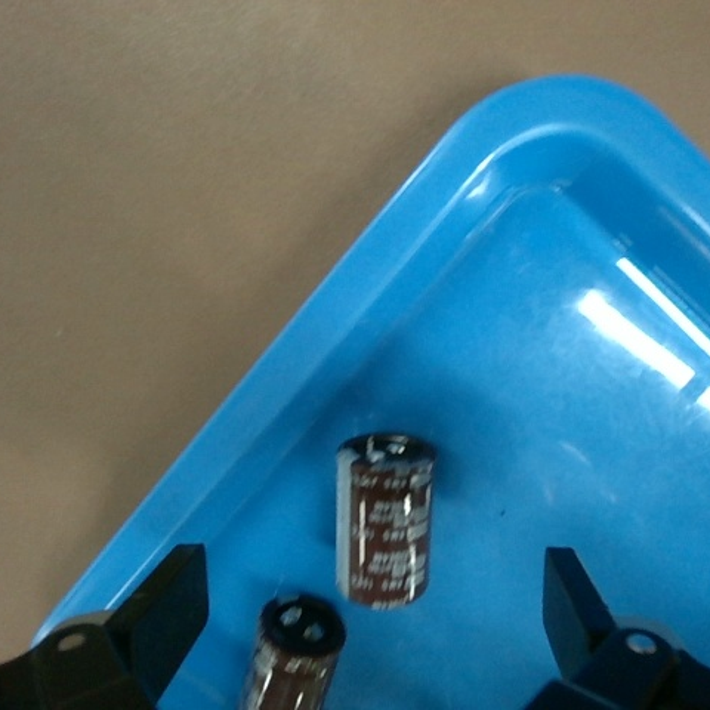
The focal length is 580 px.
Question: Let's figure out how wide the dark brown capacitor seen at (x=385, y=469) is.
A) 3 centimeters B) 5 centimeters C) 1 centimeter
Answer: A

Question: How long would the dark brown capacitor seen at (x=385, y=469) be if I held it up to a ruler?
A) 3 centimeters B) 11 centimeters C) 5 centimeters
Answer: C

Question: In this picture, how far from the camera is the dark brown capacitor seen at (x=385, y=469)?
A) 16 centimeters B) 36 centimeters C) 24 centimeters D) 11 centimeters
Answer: A

